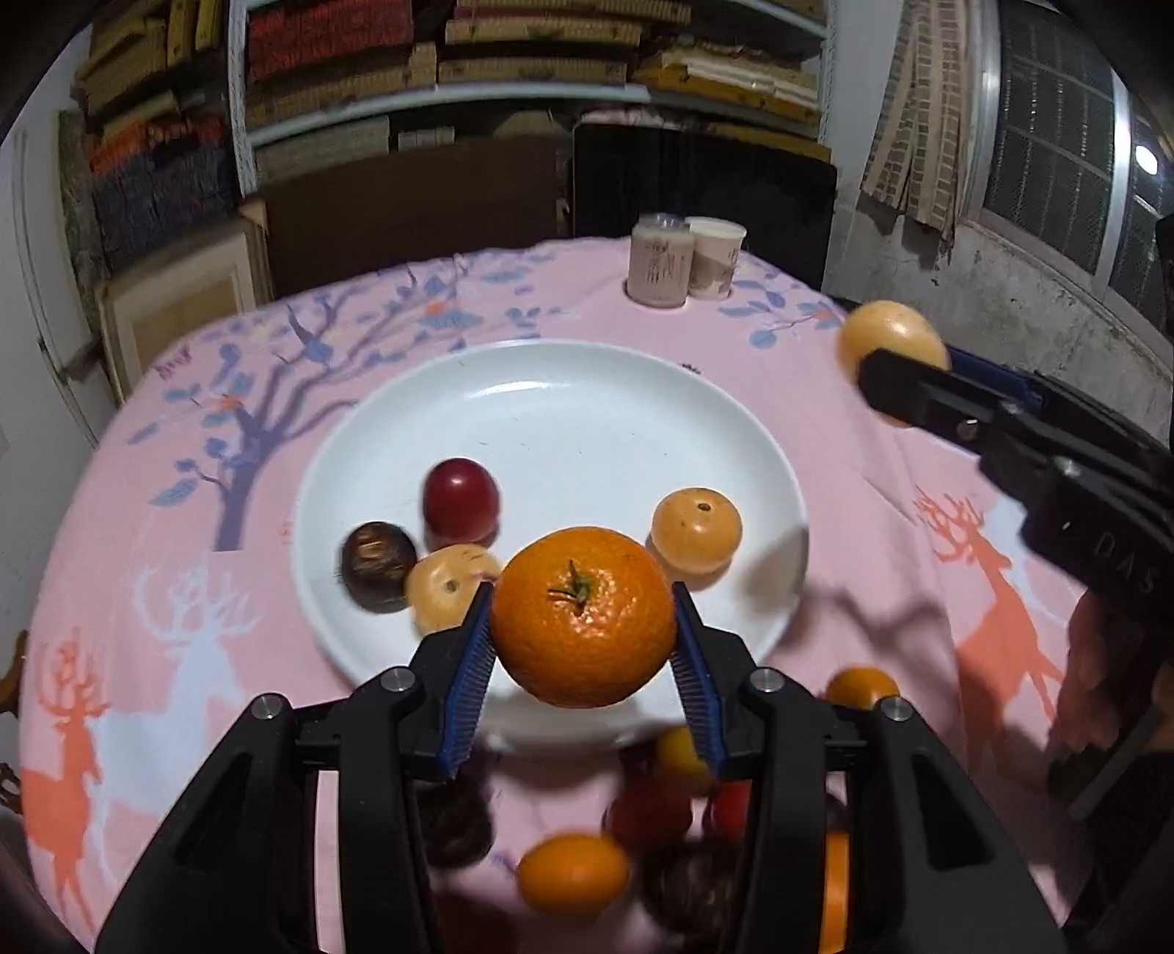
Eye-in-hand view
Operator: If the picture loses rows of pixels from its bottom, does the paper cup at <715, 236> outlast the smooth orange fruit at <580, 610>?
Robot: yes
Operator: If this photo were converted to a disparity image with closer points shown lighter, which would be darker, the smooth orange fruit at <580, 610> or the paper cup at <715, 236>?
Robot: the paper cup
